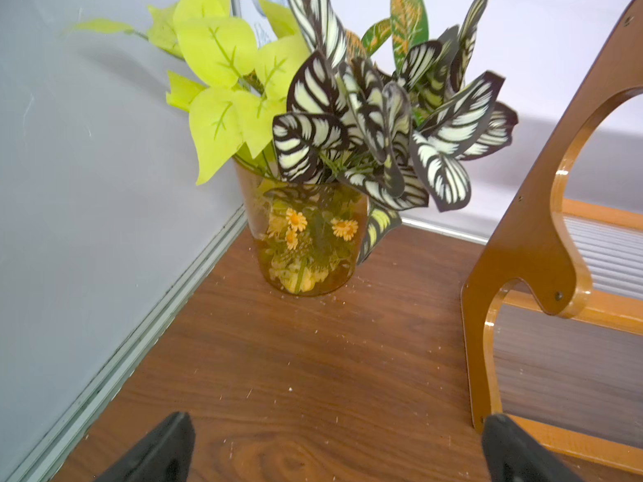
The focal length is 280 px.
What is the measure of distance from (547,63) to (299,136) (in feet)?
1.275

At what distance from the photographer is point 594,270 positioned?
0.659 ft

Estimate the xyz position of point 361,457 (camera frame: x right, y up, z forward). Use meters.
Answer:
(0.039, -0.191, 0.247)

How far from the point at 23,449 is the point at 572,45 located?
2.362 feet

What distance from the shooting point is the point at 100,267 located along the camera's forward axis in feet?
1.057

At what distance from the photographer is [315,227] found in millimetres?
307

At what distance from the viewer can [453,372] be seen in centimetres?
30.3

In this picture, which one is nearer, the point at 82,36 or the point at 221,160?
the point at 221,160

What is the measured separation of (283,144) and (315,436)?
0.815 feet

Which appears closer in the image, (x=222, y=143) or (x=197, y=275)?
(x=222, y=143)

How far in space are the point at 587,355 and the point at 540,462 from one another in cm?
38.0

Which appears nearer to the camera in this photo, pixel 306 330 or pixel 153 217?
pixel 306 330

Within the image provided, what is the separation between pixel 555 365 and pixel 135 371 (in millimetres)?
481

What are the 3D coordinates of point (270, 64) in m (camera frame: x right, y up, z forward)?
(-0.031, 0.102, 0.183)

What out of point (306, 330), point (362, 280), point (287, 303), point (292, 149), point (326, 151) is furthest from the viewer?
point (362, 280)

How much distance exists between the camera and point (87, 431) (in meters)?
0.270

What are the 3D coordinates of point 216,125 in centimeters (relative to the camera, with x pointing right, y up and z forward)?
(-6.5, 6.8, 18.7)

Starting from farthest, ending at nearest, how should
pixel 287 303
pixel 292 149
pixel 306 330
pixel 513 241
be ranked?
1. pixel 287 303
2. pixel 306 330
3. pixel 513 241
4. pixel 292 149

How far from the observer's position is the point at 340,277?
0.379m

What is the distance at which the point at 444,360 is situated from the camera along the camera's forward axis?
0.314 m

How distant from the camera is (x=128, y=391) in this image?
291mm

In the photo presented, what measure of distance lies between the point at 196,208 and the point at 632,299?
1.639 ft

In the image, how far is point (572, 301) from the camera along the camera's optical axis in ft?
0.569
